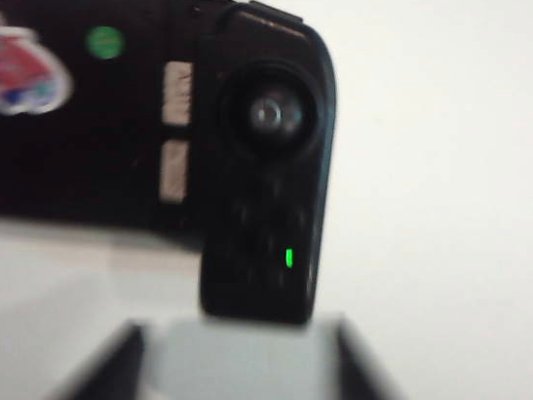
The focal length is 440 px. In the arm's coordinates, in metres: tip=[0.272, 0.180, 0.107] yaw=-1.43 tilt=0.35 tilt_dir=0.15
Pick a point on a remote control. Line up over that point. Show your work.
Remote control: at (162, 111)
Where the gripper would land: (256, 262)
Gap right in the image ≈ -0.030 m
Gap up in the image ≈ 0.044 m
Image right, in the arm's axes = (cos(yaw), sin(yaw)) = (cos(-1.43), sin(-1.43)) = (0.140, -0.990)
Image up, in the arm's axes = (-sin(yaw), cos(yaw)) = (0.990, 0.140)
Move = gap right * image right + gap up * image up = -0.030 * (0.140, -0.990) + 0.044 * (0.990, 0.140) = (0.039, 0.036) m
Goal = tip + move = (0.272, 0.180) + (0.039, 0.036) = (0.311, 0.216) m
Length of the move = sqrt(0.039^2 + 0.036^2) = 0.053 m
Lined up already (within 0.02 m)? 0.053 >= 0.02, so no
